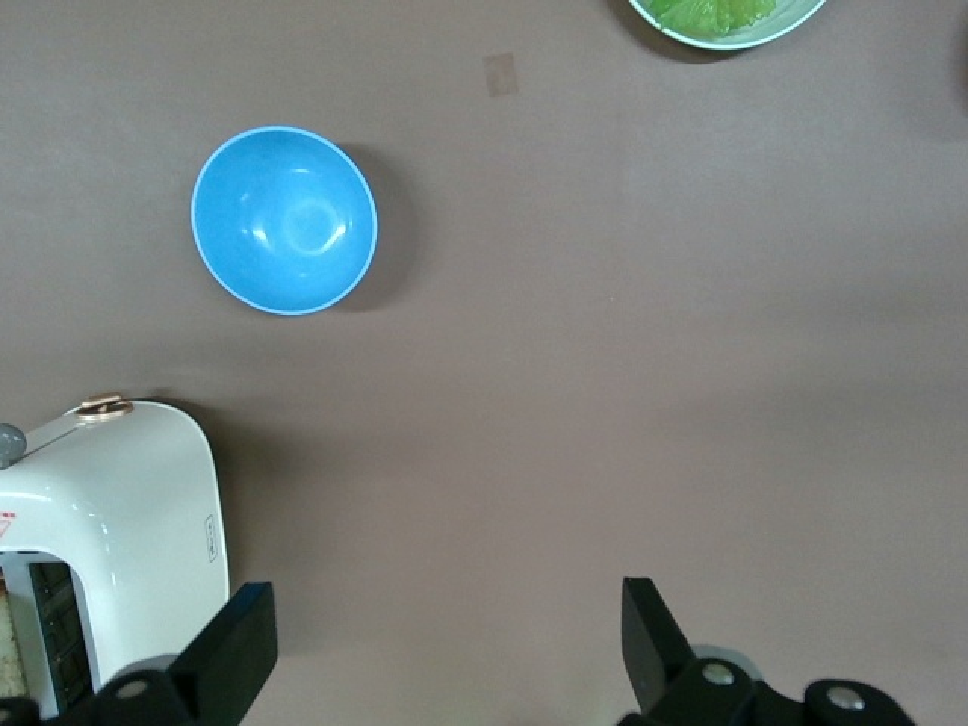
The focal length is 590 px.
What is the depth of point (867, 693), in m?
0.09
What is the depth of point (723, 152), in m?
0.48
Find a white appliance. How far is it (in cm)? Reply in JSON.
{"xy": [112, 540], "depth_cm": 38.2}
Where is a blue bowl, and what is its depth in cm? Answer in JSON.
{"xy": [283, 210], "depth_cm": 46.4}
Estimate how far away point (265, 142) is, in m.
0.43
